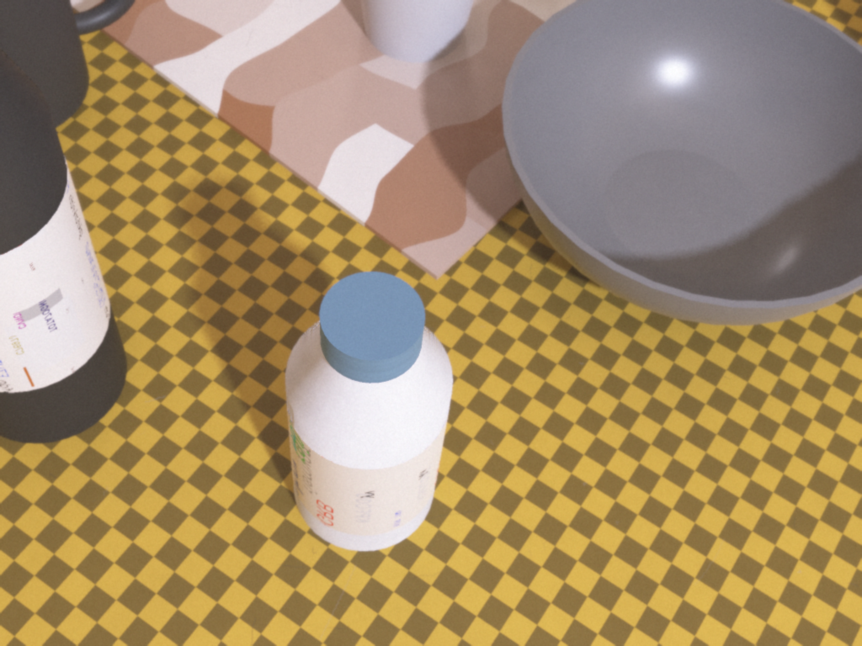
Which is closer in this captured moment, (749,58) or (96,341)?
(96,341)

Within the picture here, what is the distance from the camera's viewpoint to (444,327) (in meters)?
0.459

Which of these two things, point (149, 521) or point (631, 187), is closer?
point (149, 521)

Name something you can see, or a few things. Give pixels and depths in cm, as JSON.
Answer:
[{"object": "bottle", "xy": [367, 413], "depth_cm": 33.0}]

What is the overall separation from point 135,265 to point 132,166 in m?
0.053

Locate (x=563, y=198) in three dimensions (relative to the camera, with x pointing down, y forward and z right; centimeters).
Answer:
(-5.3, 48.2, 5.7)

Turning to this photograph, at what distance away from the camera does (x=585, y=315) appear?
0.466 meters

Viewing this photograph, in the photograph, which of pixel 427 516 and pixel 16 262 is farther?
pixel 427 516

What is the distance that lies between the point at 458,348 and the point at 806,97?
19.4 centimetres

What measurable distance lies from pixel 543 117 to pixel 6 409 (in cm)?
24.7

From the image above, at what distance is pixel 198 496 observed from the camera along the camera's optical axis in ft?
1.353

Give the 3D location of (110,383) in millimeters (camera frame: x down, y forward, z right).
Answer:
(22, 419, -119)

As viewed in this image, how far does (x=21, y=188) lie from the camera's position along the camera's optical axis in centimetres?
31.3

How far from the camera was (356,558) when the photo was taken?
1.325 feet

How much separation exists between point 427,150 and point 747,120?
0.146 meters

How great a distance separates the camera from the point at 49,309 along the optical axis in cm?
35.7

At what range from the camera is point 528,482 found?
425 millimetres

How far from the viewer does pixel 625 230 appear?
0.483m
